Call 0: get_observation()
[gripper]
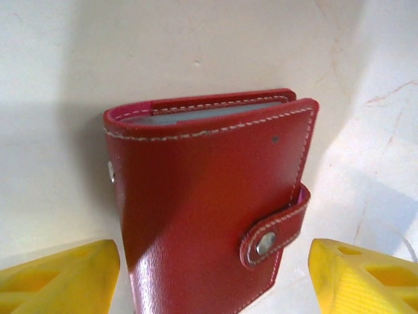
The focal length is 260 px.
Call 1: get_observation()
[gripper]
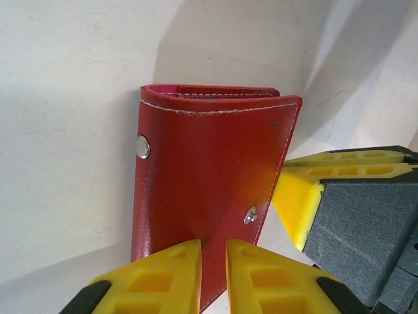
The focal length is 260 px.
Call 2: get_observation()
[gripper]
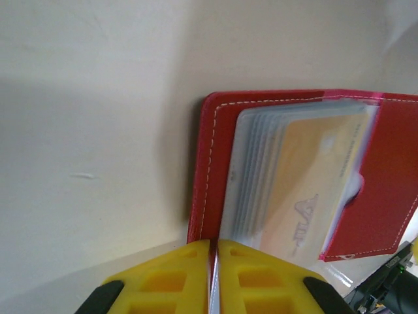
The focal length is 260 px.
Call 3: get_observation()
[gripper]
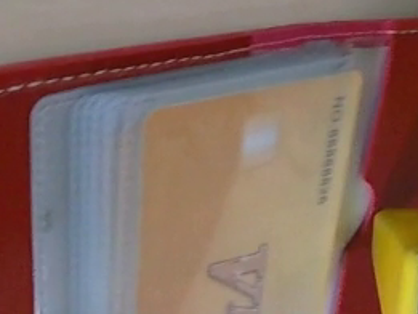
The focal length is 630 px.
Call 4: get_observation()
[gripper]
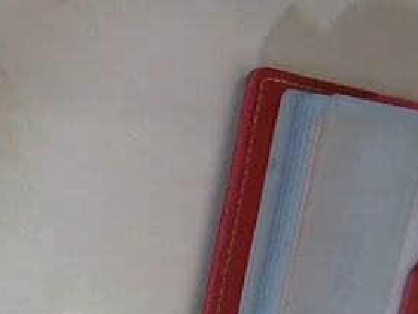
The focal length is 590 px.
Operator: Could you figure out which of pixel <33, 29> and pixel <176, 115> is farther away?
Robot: pixel <176, 115>
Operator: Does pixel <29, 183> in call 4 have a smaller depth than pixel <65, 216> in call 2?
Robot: no
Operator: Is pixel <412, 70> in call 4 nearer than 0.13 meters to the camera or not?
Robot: no
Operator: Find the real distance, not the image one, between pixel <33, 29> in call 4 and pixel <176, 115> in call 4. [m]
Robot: 0.045 meters
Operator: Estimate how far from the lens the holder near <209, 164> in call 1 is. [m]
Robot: 0.079 meters
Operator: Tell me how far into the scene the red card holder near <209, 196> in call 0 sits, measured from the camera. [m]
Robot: 0.079 meters
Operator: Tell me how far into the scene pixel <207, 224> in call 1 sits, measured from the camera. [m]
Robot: 0.093 meters
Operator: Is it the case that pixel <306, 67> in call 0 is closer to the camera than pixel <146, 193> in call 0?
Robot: no
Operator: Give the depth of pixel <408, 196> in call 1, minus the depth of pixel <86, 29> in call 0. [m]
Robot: 0.025 meters
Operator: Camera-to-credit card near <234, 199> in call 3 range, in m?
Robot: 0.121 meters
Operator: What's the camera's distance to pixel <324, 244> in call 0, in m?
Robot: 0.083 meters
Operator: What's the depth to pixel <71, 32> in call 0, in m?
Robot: 0.063 meters
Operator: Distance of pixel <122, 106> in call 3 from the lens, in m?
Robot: 0.098 meters
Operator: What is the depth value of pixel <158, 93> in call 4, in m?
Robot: 0.150 meters
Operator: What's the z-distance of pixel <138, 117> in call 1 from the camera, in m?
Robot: 0.079 meters
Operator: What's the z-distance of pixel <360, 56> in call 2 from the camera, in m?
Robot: 0.114 meters
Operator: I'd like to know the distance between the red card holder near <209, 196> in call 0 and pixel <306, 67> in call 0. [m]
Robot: 0.066 meters
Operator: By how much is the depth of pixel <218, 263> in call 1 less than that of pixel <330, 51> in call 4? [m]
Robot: 0.073 meters
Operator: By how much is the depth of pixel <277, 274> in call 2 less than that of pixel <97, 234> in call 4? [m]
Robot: 0.080 meters
